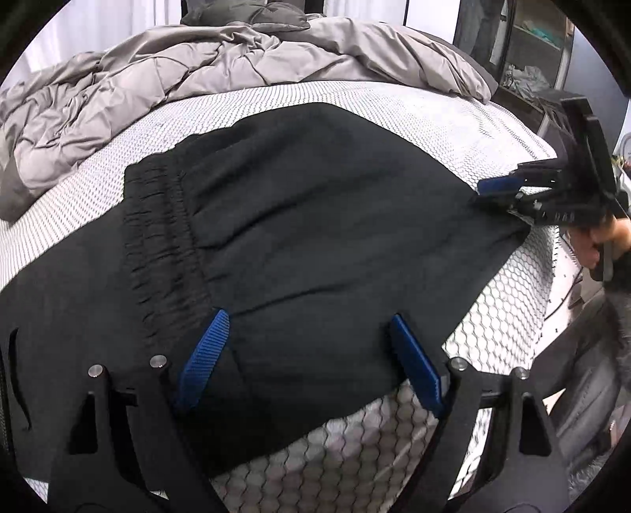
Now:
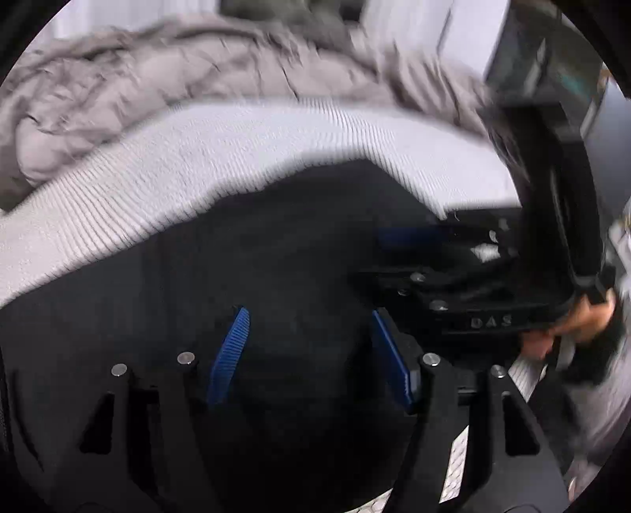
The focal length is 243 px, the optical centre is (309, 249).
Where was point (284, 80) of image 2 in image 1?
[250, 68]
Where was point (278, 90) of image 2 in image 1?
[246, 77]
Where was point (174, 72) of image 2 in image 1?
[151, 80]
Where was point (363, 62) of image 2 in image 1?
[325, 44]
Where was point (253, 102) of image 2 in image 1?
[225, 91]
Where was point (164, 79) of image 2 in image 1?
[143, 87]
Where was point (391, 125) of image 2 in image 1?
[357, 88]
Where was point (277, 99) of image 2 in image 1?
[246, 84]
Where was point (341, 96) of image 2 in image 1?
[306, 72]
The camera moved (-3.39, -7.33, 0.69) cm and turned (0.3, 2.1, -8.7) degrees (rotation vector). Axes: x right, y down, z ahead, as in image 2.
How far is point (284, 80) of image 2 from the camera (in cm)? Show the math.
Match in image 1: (250, 68)
Lens distortion: too large to triangulate
Estimated depth ≈ 44.6 cm
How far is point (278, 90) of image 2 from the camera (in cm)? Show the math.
Match in image 1: (246, 77)
Lens distortion: too large to triangulate
Estimated depth ≈ 44.8 cm
